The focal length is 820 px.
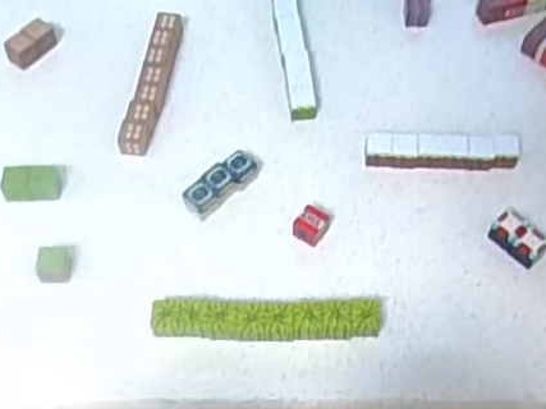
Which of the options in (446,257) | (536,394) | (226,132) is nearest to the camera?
(536,394)

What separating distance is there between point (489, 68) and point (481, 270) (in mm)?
210

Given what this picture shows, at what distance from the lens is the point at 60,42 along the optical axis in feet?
2.500

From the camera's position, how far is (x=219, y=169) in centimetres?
65.0

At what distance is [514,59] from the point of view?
739 millimetres

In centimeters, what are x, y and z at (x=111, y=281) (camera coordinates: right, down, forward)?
(-12.4, 6.0, 63.1)

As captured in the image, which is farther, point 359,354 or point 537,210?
point 537,210

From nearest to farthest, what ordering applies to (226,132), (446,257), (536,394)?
(536,394) → (446,257) → (226,132)

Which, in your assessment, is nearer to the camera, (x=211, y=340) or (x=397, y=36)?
(x=211, y=340)

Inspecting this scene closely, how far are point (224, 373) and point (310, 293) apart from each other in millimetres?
91

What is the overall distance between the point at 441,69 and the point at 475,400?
1.015 ft

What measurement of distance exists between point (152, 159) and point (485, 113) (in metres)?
0.289

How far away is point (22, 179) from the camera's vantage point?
653 mm

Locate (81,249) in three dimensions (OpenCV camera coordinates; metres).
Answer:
(-0.150, 0.035, 0.641)

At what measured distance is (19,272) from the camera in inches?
24.91

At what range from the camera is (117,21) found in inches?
30.47

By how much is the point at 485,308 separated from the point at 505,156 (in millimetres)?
131

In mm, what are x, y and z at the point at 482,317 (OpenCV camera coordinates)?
(155, 84, 600)

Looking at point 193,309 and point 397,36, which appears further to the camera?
point 397,36

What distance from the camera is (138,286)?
628 millimetres

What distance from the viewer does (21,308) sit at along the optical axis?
2.039 feet

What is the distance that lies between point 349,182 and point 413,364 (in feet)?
0.538

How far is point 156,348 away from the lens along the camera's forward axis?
1.970ft
